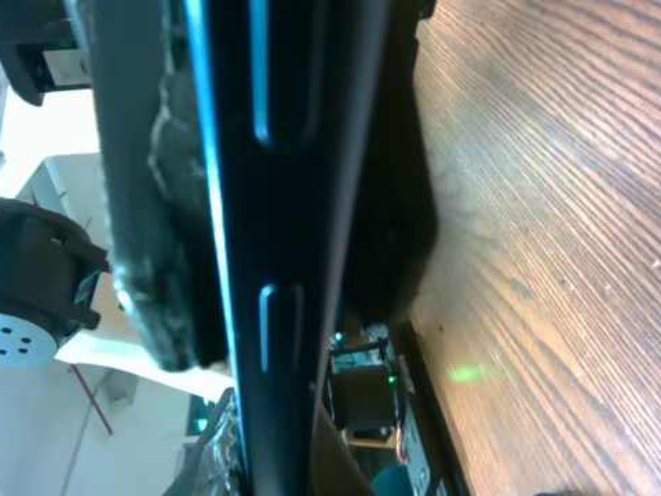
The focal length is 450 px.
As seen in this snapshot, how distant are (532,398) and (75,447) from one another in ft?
11.479

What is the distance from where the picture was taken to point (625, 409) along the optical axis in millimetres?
194

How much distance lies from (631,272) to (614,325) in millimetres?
25

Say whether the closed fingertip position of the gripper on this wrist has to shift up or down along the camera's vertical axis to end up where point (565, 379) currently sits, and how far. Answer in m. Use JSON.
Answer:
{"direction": "down", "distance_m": 0.031}

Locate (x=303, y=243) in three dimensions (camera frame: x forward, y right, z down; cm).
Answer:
(4.6, -0.3, -0.1)

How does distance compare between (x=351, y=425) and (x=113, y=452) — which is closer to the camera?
(x=351, y=425)

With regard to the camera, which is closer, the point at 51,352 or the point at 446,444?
the point at 51,352

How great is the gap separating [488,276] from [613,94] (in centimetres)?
14.3

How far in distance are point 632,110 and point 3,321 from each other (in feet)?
1.054

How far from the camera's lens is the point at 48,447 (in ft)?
9.005

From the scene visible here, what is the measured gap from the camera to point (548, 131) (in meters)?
0.231

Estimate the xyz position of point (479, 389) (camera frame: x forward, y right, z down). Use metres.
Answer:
(0.331, 0.106, 0.101)

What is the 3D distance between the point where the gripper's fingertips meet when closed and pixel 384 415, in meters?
0.377

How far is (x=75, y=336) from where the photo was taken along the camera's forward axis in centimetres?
27.9

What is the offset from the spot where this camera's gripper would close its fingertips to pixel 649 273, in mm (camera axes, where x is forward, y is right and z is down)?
(84, 128, -25)

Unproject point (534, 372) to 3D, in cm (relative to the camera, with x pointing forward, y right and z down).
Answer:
(25.9, 11.2, 6.9)

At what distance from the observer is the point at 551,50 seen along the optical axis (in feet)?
0.734

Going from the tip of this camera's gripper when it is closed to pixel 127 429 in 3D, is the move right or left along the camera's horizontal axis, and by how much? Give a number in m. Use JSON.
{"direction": "left", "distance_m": 1.374}

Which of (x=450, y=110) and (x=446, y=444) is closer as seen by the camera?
(x=450, y=110)

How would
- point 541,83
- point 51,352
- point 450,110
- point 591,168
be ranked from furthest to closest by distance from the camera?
1. point 450,110
2. point 51,352
3. point 541,83
4. point 591,168

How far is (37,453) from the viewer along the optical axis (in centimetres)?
265.1

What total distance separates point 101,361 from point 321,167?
320 millimetres

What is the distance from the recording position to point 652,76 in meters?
0.171

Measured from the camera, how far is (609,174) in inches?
7.65

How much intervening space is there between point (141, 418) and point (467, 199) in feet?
10.502

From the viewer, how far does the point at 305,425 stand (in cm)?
6.0

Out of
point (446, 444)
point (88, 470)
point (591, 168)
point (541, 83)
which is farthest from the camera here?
point (88, 470)
